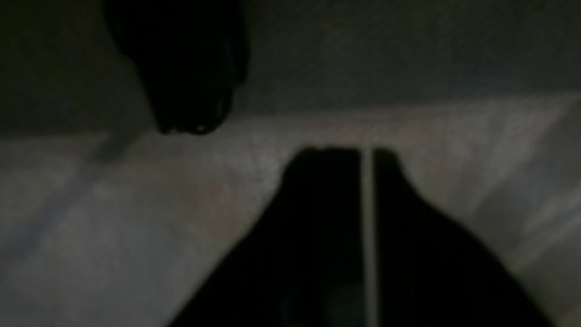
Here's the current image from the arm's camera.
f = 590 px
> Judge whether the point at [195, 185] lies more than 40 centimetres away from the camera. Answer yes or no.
yes
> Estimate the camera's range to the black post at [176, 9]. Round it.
Somewhere near 60 centimetres.
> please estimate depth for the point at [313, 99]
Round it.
70 centimetres or so.
